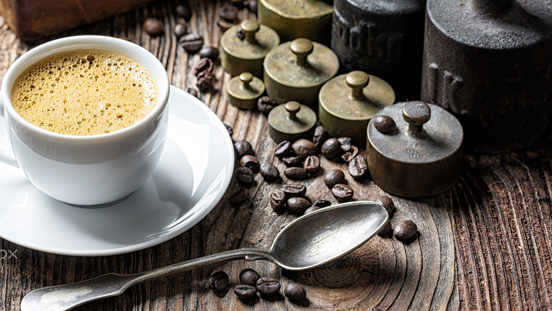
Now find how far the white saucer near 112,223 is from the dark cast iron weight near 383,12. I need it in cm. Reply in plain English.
Estimated: 16.8cm.

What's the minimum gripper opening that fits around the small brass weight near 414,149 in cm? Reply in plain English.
Looks like 4.3cm.

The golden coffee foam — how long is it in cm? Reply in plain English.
I'd say 6.1cm.

